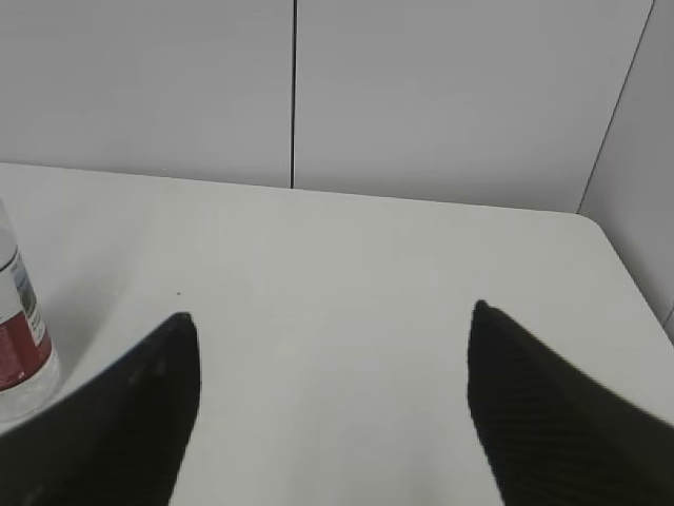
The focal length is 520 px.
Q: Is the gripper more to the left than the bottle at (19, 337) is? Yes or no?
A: no
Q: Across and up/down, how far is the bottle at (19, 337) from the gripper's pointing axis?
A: left: 0.199 m / down: 0.125 m
